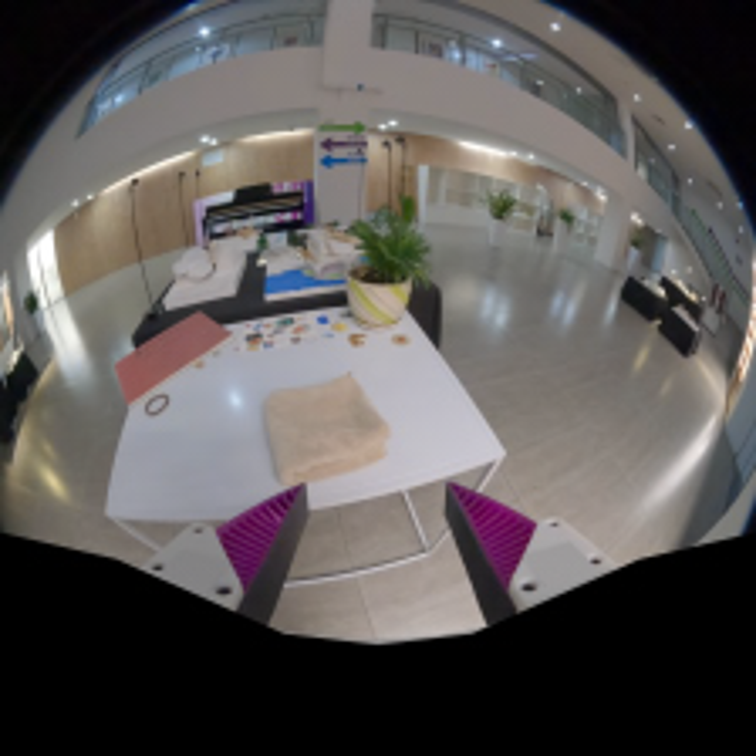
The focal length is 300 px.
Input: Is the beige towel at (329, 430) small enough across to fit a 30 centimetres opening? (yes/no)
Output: Yes.
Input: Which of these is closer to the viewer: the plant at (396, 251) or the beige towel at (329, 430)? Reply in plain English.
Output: Comparing how far the plant at (396, 251) and the beige towel at (329, 430) are from the camera, the nearer is the beige towel.
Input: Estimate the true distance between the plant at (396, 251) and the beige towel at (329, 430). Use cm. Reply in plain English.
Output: The distance of the plant at (396, 251) from the beige towel at (329, 430) is about 45.1 centimetres.
